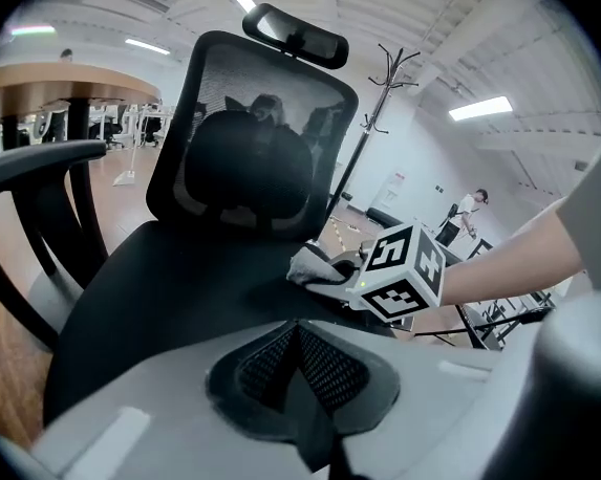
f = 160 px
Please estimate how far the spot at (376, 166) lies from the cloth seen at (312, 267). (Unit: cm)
about 335.7 cm
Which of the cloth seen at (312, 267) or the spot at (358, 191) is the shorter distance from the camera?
the cloth seen at (312, 267)
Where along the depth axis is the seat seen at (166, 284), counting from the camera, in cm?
about 18.0 cm
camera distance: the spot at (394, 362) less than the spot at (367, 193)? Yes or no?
yes
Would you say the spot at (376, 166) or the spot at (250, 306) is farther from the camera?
the spot at (376, 166)
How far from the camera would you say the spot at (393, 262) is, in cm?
about 13.5 cm
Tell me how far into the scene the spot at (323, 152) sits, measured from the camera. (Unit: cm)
about 42.2 cm
